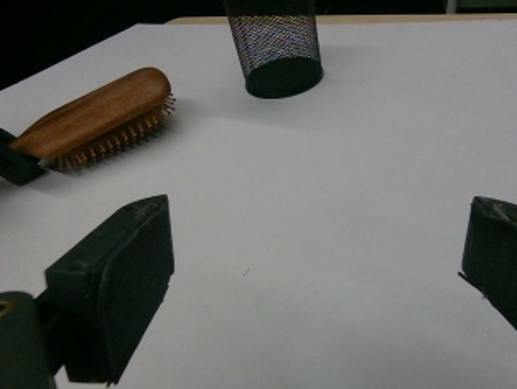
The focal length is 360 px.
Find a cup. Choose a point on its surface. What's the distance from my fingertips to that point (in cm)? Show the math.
Where the fingertips would meet: pixel (314, 211), depth ≈ 11.2 cm
Cup: pixel (270, 17), depth ≈ 30.0 cm
Forward = object depth - fingertip depth = 30.0 - 11.2 = 18.8 cm
Right of the fingertips ≈ -2.1 cm
Down from the fingertips ≈ -15.2 cm
Distance = √(forward² + right² + down²) = √(18.8² + (-2.1)² + (-15.2)²) = 24.3 cm
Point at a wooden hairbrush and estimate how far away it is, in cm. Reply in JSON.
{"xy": [102, 121], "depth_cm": 29.5}
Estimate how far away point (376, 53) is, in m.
0.39
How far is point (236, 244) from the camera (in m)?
0.22
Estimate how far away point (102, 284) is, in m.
0.06
